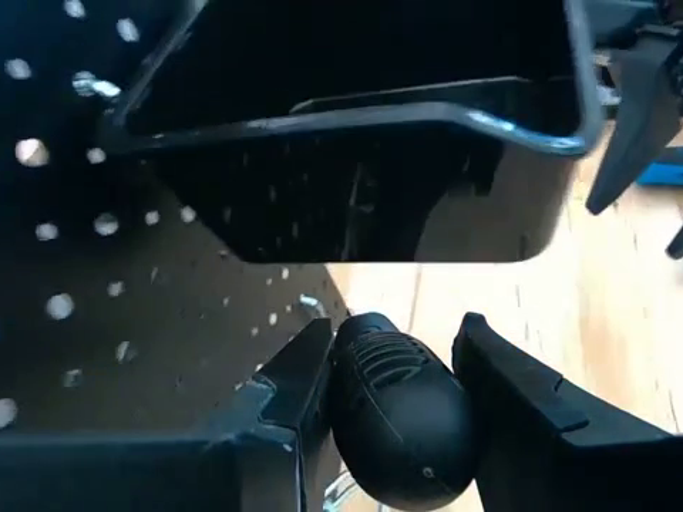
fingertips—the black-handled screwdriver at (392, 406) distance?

About 30 millimetres from the black-handled screwdriver at (392, 406).

